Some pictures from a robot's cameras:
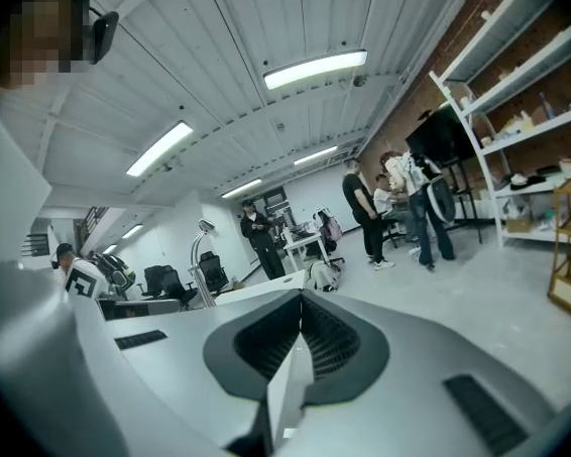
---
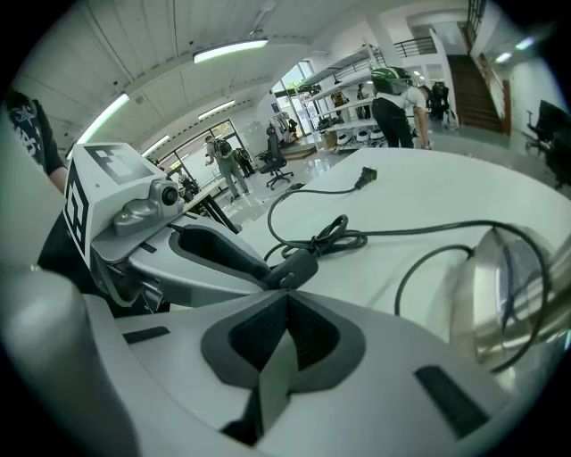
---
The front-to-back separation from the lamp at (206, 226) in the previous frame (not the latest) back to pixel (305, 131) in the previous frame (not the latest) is 2.37 meters.
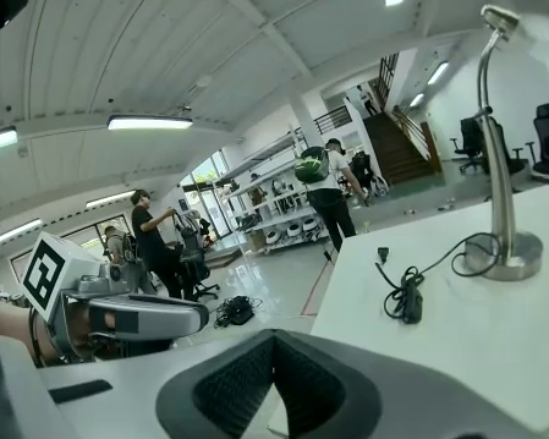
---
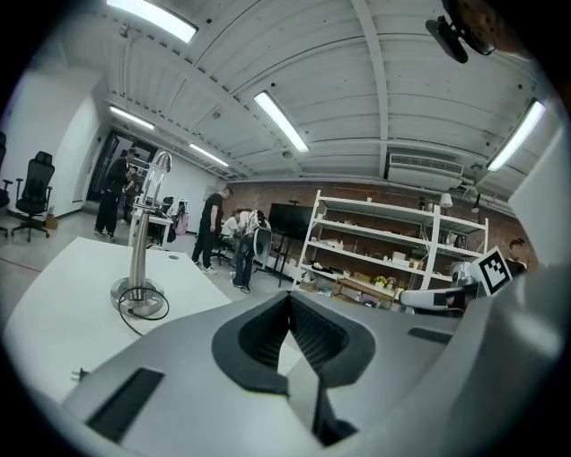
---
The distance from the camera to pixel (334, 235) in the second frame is 0.14 meters.
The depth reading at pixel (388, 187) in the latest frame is 2.36 meters.
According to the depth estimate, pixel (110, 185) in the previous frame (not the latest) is 3.10 meters from the camera.
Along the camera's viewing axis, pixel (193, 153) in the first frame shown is 2.23 meters out.
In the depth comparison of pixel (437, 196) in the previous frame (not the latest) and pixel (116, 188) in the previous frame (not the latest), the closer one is pixel (437, 196) in the previous frame (not the latest).
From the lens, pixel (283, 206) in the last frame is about 3.17 meters away.
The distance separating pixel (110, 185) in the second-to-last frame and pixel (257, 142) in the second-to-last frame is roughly 3.31 meters.
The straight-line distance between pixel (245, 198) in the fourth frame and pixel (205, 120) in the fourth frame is 2.66 meters.
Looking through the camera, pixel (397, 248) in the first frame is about 2.16 meters away.
